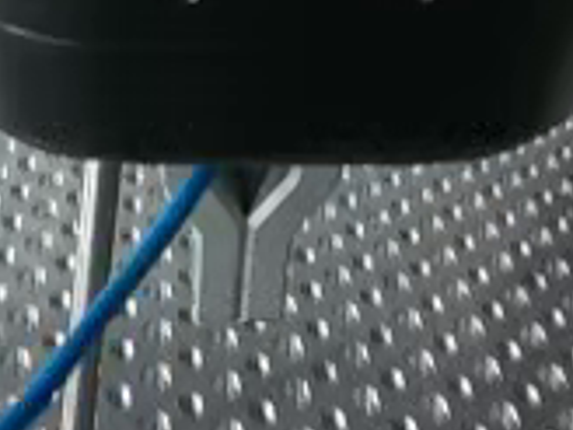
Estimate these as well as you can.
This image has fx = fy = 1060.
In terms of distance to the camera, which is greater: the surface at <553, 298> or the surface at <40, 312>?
surface at <553, 298>
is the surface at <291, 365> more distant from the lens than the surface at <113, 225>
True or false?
true
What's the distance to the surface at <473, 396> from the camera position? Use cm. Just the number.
31.7
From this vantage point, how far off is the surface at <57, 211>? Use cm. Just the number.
36.0
